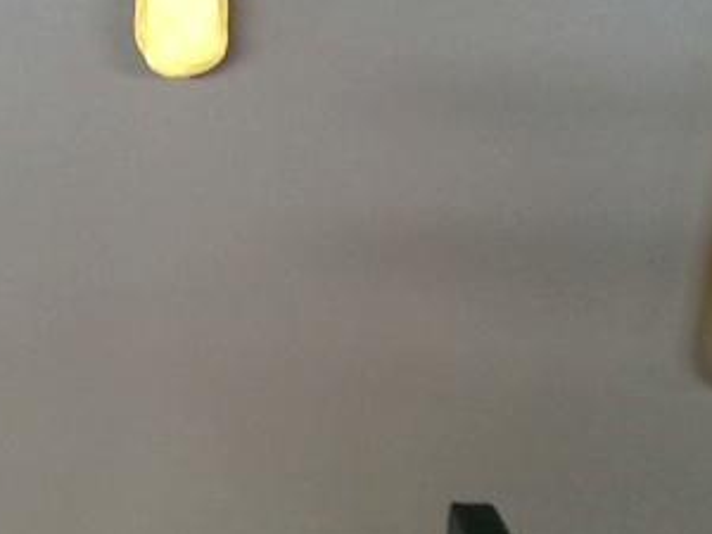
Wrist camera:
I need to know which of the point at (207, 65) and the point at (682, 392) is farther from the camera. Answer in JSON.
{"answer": "point at (682, 392)"}
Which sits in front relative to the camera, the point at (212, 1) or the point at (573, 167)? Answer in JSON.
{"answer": "point at (212, 1)"}
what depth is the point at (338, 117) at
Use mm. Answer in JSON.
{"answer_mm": 606}
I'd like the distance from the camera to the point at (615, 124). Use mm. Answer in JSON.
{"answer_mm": 624}
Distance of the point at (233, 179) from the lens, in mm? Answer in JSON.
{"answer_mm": 612}
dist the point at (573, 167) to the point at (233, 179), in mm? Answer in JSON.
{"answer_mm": 226}
